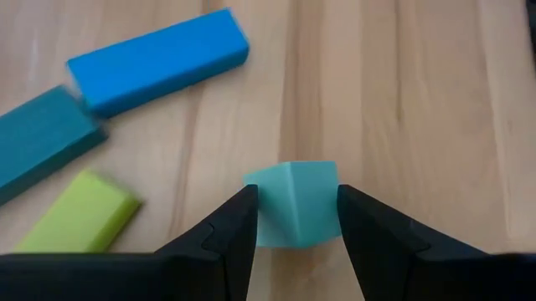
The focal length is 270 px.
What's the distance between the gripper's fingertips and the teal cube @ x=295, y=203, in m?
0.016 meters

